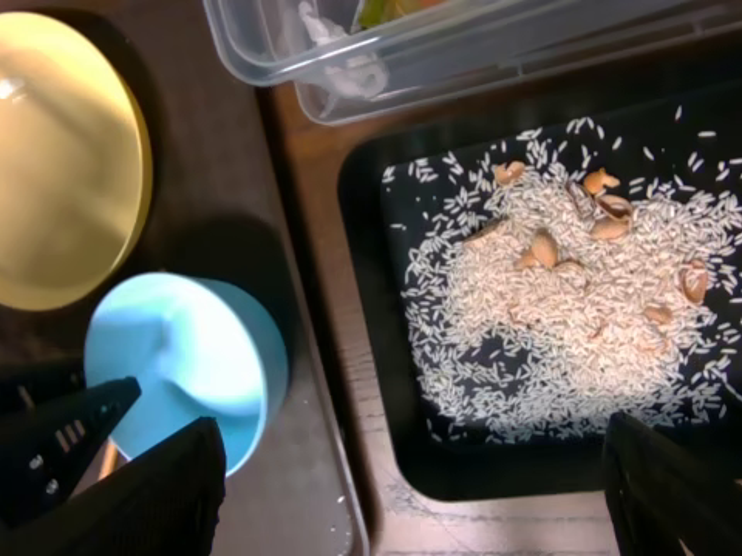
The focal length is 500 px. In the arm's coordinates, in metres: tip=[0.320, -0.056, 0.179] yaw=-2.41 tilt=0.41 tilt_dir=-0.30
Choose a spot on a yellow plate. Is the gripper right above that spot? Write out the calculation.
Yellow plate: pixel (31, 147)
Where the gripper would land: (480, 314)
Offset right in the picture ~ -0.299 m
Offset up in the picture ~ 0.101 m
Picture right, in the arm's axes = (cos(yaw), sin(yaw)) = (cos(-2.41), sin(-2.41)) = (-0.744, -0.668)
Picture up, in the arm's axes = (-sin(yaw), cos(yaw)) = (0.668, -0.744)
Move = offset right * picture right + offset up * picture up = -0.299 * (-0.744, -0.668) + 0.101 * (0.668, -0.744) = (0.290, 0.125) m
Goal = tip + move = (0.320, -0.056) + (0.290, 0.125) = (0.610, 0.069) m
Length of the move = sqrt(0.290**2 + 0.125**2) = 0.316 m
Lined up (within 0.02 m)? 0.316 >= 0.02, so no
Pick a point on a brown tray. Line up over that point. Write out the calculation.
Brown tray: pixel (217, 230)
Where the gripper would land: (480, 314)
Offset right in the picture ~ -0.162 m
Offset up in the picture ~ 0.046 m
Picture right, in the arm's axes = (cos(yaw), sin(yaw)) = (cos(-2.41), sin(-2.41)) = (-0.744, -0.668)
Picture up, in the arm's axes = (-sin(yaw), cos(yaw)) = (0.668, -0.744)
Move = offset right * picture right + offset up * picture up = -0.162 * (-0.744, -0.668) + 0.046 * (0.668, -0.744) = (0.151, 0.074) m
Goal = tip + move = (0.320, -0.056) + (0.151, 0.074) = (0.471, 0.018) m
Length of the move = sqrt(0.151**2 + 0.074**2) = 0.168 m
Lined up to begin with (within 0.02 m)? 0.168 >= 0.02, so no
